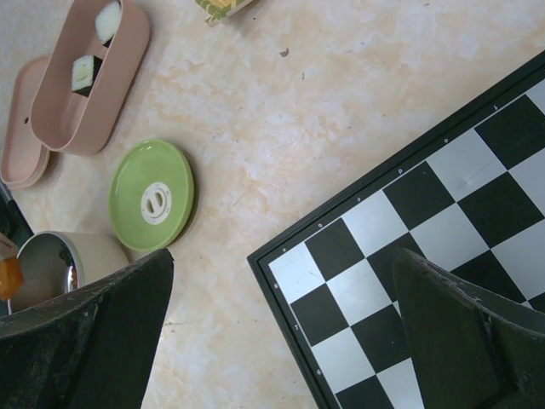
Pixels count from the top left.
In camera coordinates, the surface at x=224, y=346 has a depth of 34 cm.
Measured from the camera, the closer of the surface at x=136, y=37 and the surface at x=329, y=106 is the surface at x=329, y=106.
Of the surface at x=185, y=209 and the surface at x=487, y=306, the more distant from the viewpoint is the surface at x=185, y=209.
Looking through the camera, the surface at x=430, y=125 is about 27 cm away.
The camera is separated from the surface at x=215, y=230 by 35 cm.
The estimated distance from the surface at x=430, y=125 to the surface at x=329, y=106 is 8 cm.
